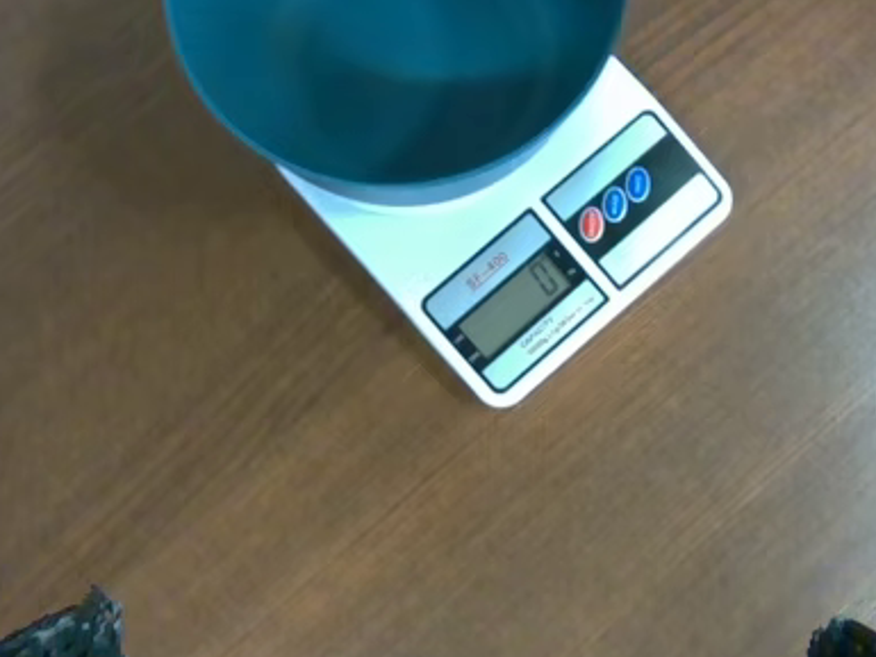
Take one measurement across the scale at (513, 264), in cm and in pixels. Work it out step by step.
Actual size ≈ 15.4 cm
Opposite edges: (389, 297), (638, 81)
Apparent size = √((638 − 389)² + (297 − 81)²) = 330 px
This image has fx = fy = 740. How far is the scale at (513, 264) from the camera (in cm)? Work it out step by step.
Depth = focal length × actual size ÷ apparent size = 740 × 15.4 ÷ 330 = 34.5 cm
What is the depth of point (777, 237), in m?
0.356
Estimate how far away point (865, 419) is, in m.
0.346
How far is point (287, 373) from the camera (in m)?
0.351
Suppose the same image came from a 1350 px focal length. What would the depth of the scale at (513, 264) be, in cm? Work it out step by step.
Depth = focal length × actual size ÷ apparent size = 1350 × 15.4 ÷ 330 = 63.0 cm
